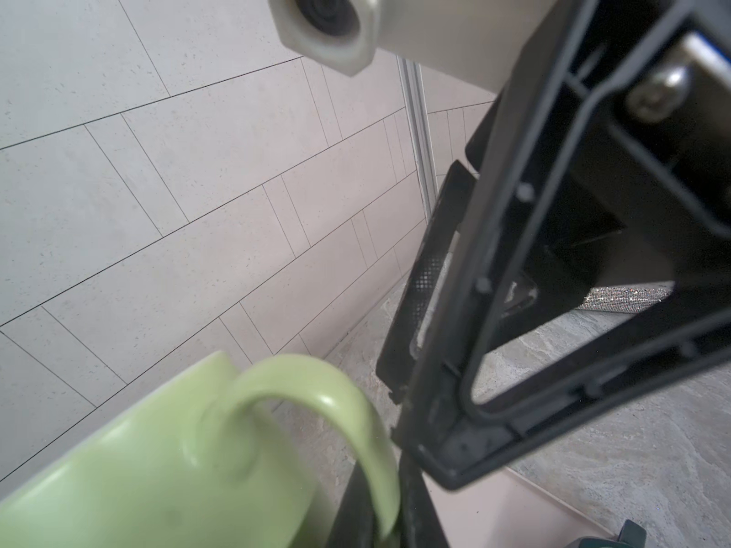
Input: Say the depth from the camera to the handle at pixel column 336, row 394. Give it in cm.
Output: ~7 centimeters
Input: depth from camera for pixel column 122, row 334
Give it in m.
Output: ~0.41 meters
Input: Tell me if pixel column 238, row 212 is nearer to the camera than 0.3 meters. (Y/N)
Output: N
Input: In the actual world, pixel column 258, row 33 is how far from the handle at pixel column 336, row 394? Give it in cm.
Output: ~55 centimeters
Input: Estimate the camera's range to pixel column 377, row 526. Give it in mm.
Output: ~66 millimeters
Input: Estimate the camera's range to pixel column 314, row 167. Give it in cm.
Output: ~57 centimeters
